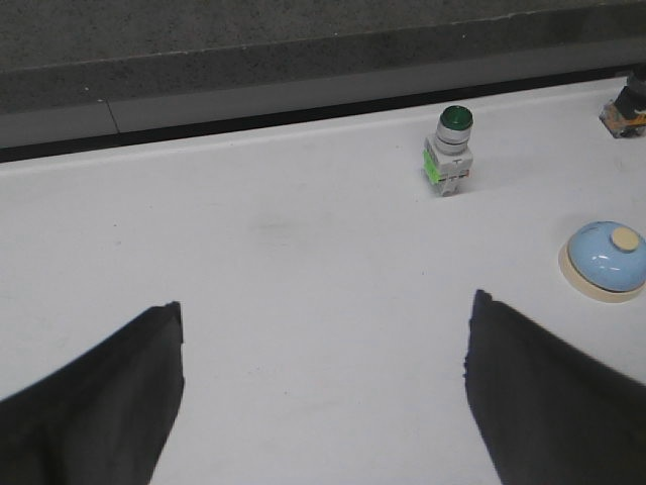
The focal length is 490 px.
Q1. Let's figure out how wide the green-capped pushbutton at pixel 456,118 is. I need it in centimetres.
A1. 2.5 centimetres

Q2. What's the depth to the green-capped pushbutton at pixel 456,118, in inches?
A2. 15.4 inches

